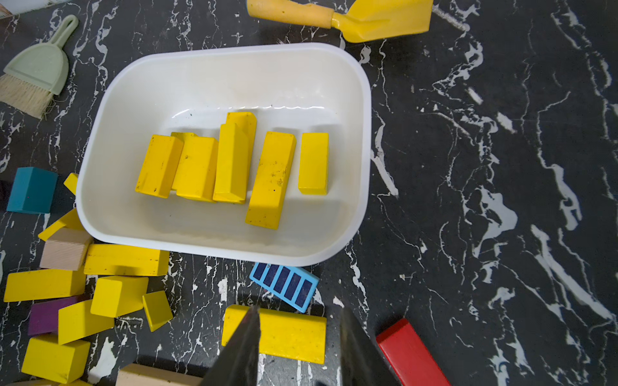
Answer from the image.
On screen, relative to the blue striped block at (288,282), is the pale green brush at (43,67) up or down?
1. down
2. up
2. up
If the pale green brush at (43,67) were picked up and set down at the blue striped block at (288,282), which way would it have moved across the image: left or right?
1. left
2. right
2. right
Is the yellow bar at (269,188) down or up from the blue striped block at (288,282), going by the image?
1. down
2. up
2. up
